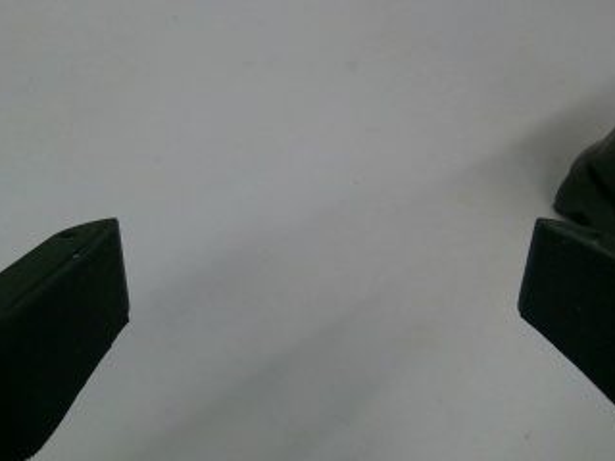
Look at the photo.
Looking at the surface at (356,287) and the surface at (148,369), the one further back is the surface at (356,287).
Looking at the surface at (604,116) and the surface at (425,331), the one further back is the surface at (604,116).
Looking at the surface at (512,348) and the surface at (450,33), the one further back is the surface at (450,33).
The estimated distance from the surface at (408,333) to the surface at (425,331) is 1 centimeter.
